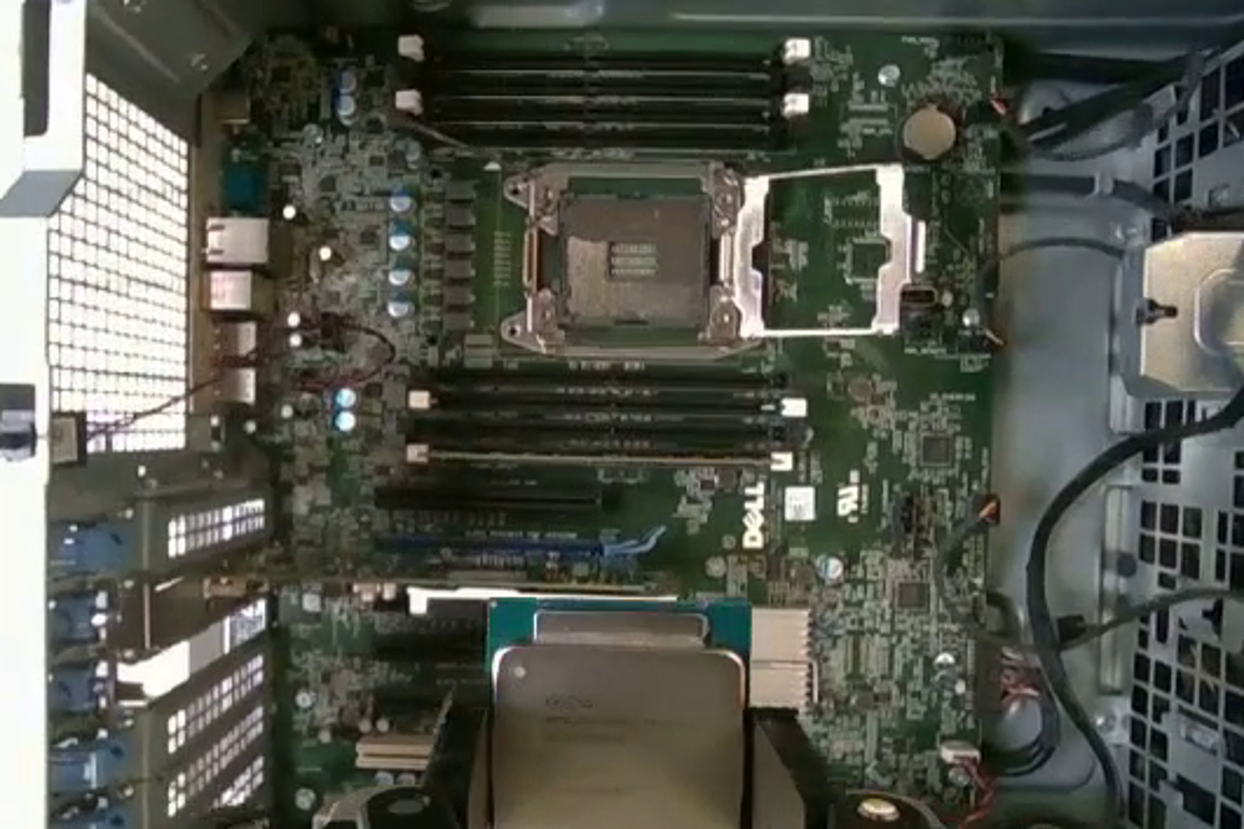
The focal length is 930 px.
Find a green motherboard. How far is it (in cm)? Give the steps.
Position in the image: (636, 340)
Endpoints: (275, 423), (990, 416)
Size in the image = sqrt((990 - 275)**2 + (423 - 416)**2) = 715 px
Physical size ~ 28.6 cm
Distance from the camera = focal length * physical size / size in the image = 930 * 28.6 / 715 = 37.2 cm
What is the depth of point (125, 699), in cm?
26.9
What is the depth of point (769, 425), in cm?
36.3
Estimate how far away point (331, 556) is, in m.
0.376
